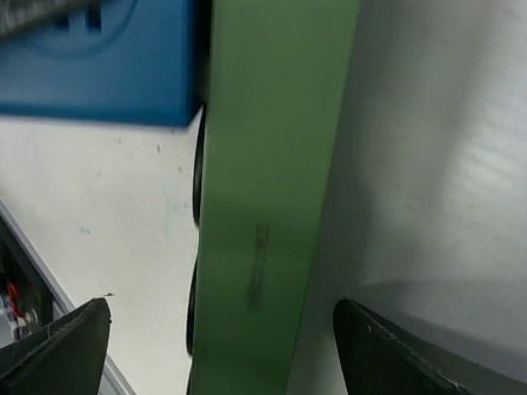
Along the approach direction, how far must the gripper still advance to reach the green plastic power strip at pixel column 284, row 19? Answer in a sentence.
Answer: Along the tool axis, the green plastic power strip at pixel column 284, row 19 sits beyond the tool tip by 0.9 cm.
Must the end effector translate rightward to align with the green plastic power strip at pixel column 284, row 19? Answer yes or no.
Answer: yes
